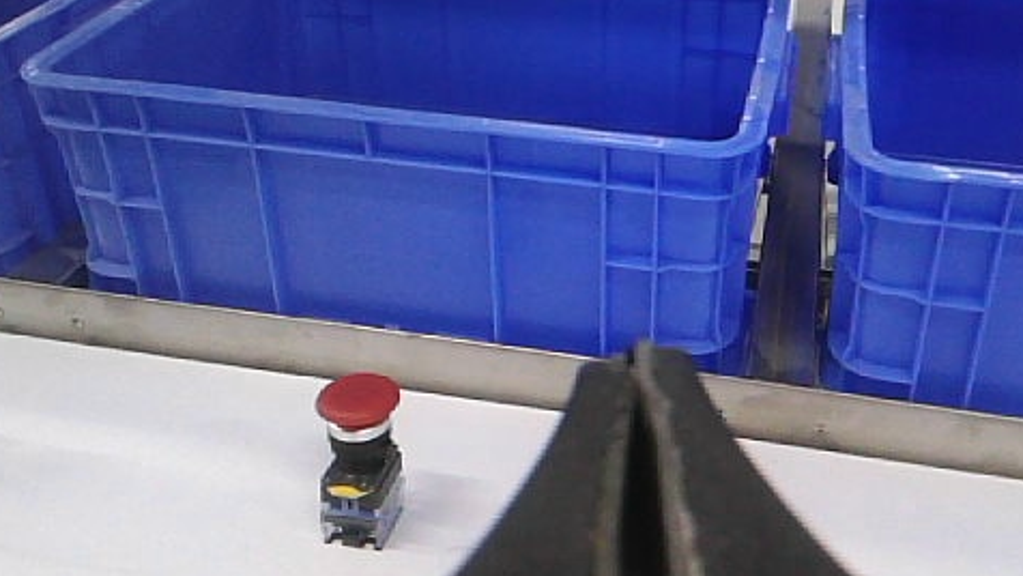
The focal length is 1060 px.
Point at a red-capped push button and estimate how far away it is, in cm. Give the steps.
Location: (359, 461)
Opposite edges: (358, 375), (362, 546)
Size in pixels = √((362 − 358)² + (546 − 375)²) = 171 px
Real size ≈ 8.2 cm
Distance = focal length × real size ÷ size in pixels = 1060 × 8.2 ÷ 171 = 50.8 cm
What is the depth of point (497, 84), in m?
0.88
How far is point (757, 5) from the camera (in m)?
0.81
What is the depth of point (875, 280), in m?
0.56
